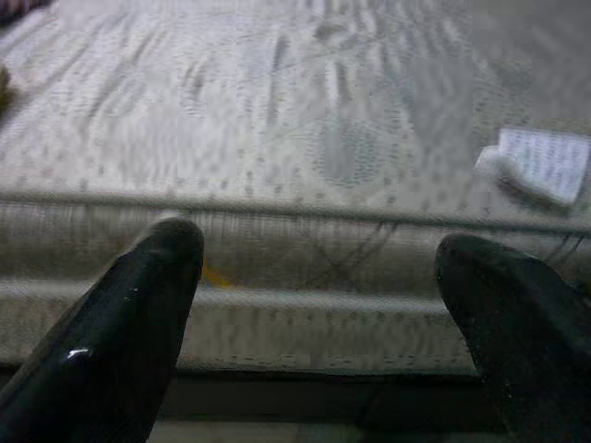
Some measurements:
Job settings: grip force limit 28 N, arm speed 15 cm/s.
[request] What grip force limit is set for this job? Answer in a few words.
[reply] 28 N
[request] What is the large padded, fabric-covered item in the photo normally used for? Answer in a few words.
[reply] Sleeping or lying on
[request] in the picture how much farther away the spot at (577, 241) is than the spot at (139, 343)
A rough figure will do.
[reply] Approx. 21 cm.
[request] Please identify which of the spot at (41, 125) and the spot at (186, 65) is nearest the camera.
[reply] The spot at (41, 125).
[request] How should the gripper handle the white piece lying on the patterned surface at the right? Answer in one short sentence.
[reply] Pinch it gently by an edge so it doesn't tear or crease.
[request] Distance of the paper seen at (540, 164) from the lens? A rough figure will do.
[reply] Approx. 28 cm.
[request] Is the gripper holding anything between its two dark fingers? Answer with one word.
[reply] No
